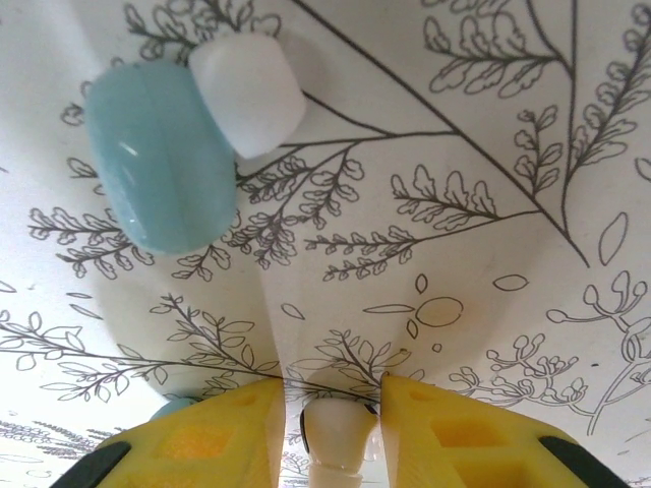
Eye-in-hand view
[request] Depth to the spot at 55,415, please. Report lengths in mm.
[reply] 96 millimeters from the camera.
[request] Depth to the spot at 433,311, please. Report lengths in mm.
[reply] 76 millimeters from the camera.
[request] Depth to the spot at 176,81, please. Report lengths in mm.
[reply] 38 millimeters from the camera.
